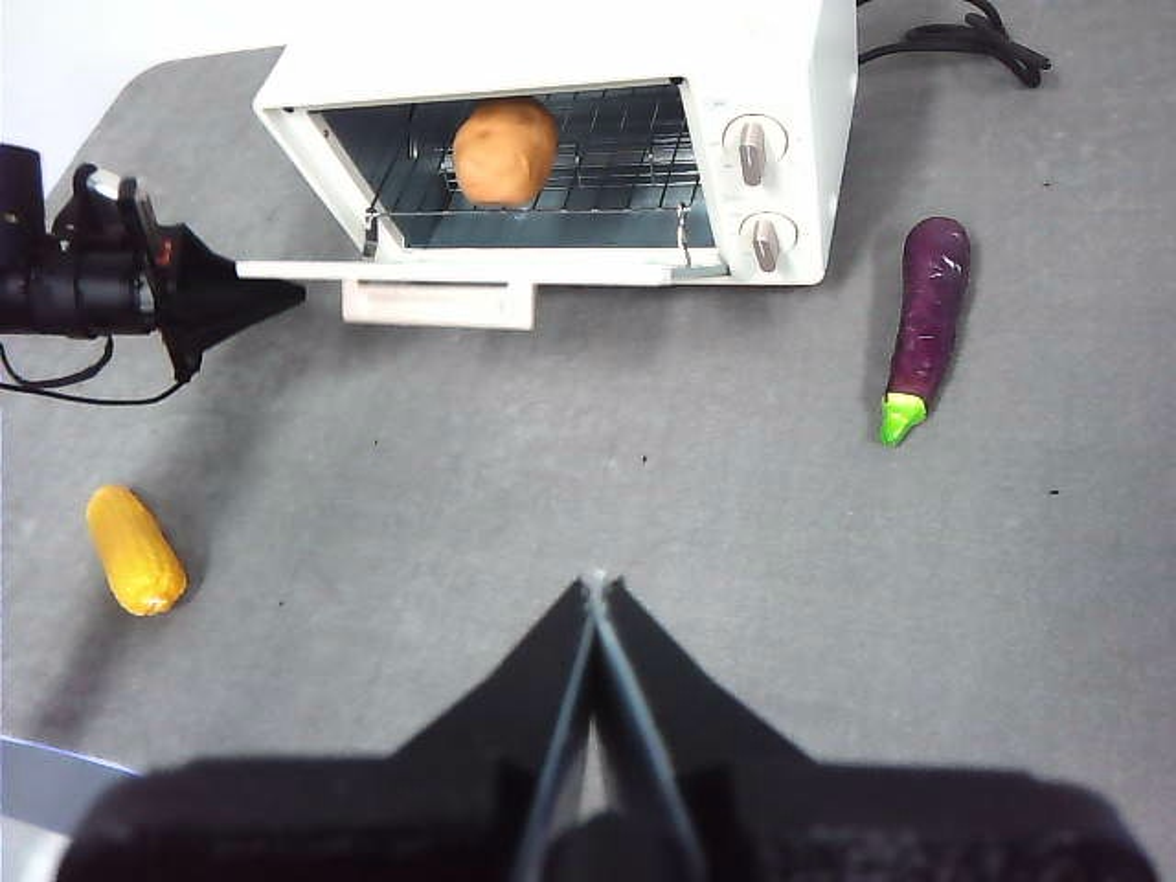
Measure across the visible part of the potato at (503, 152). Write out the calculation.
Physical span ≈ 6.9 cm
Endpoints: (452, 152), (557, 152)
Span in pixels = 557 − 452 = 105 px
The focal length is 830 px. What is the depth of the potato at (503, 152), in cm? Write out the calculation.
Distance from the camera = focal length × physical span ÷ span in pixels = 830 × 6.9 ÷ 105 = 54.5 cm
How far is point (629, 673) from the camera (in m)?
0.097
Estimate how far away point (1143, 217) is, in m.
0.563
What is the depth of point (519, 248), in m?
0.636
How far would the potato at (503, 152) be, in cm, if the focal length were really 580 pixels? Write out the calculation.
Distance from the camera = focal length × physical span ÷ span in pixels = 580 × 6.9 ÷ 105 = 38.1 cm
